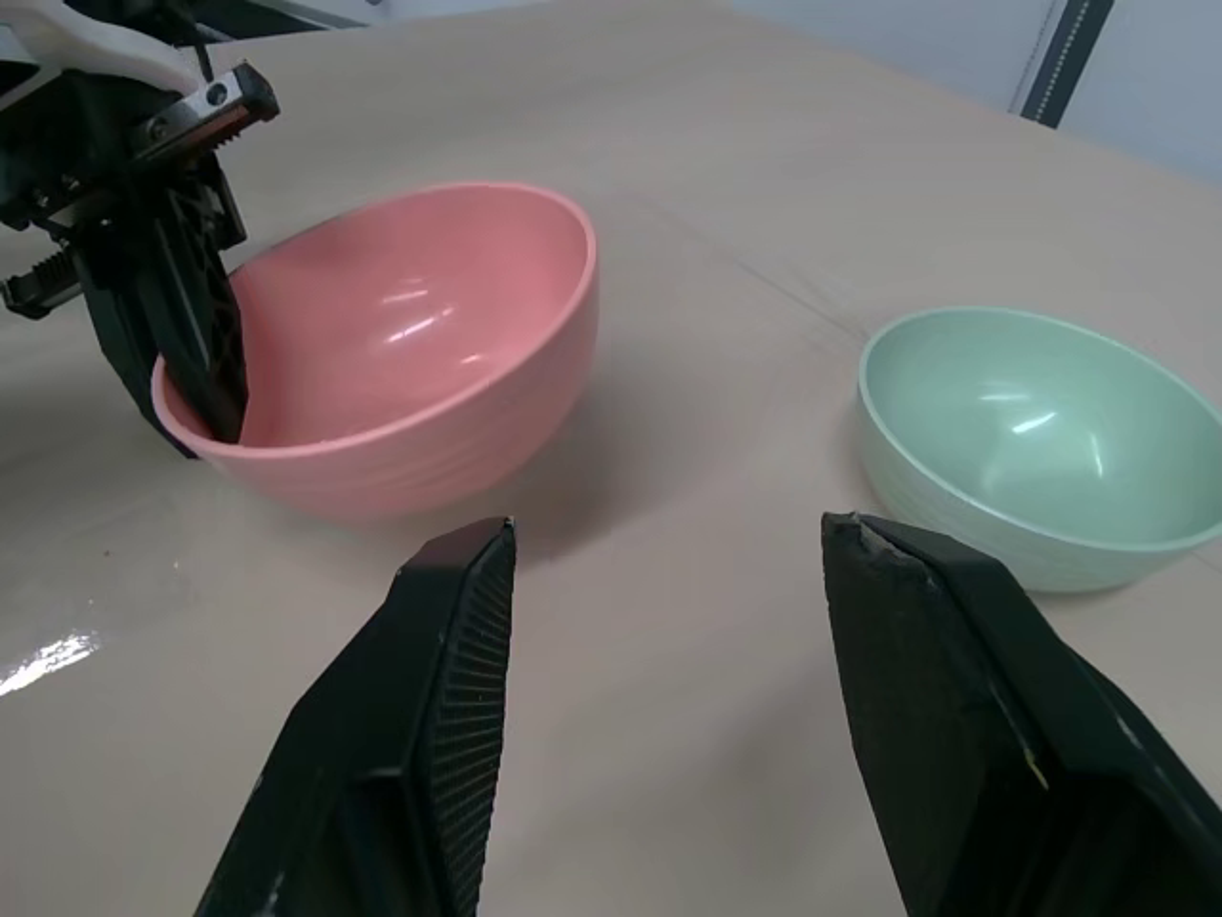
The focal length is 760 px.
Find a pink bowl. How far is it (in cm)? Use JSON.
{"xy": [422, 329], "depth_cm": 29.3}
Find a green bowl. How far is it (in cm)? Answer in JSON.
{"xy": [1028, 438], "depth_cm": 31.5}
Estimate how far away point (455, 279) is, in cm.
28.9
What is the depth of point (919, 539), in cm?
8.1
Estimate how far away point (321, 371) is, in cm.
27.7
